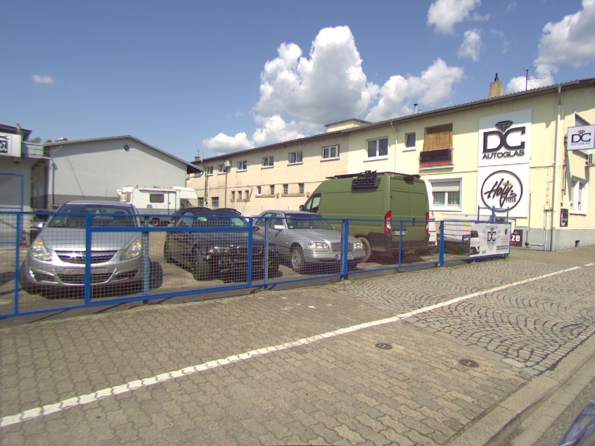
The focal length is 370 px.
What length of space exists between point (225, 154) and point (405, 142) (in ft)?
73.0

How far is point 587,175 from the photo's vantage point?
1870 centimetres

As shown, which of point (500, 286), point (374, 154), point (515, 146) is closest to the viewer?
point (500, 286)

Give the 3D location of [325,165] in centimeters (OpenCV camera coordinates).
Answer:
(221, -426, 2837)

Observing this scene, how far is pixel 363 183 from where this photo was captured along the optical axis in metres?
10.8

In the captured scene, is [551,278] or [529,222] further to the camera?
[529,222]

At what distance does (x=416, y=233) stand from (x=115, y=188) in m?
28.0

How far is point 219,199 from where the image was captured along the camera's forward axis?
41.8 m

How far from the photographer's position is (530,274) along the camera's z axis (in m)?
9.33

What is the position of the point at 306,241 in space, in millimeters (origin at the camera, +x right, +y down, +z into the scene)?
(217, 397, 8463)

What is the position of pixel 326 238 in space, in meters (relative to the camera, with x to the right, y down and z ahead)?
(0.67, 0.34, 8.41)

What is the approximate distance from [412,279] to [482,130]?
47.3 ft

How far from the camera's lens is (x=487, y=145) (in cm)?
1888

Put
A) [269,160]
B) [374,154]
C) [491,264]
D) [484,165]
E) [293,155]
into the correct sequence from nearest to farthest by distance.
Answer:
[491,264] → [484,165] → [374,154] → [293,155] → [269,160]

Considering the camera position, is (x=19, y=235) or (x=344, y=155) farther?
(x=344, y=155)

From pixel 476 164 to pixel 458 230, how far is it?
6.48m

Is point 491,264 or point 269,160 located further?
point 269,160

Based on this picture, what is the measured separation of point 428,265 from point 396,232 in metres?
2.15

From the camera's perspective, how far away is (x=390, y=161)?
2366cm

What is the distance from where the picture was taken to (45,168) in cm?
3214

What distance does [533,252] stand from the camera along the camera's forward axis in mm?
15789

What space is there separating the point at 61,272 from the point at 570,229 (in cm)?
2000

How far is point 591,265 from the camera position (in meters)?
11.7
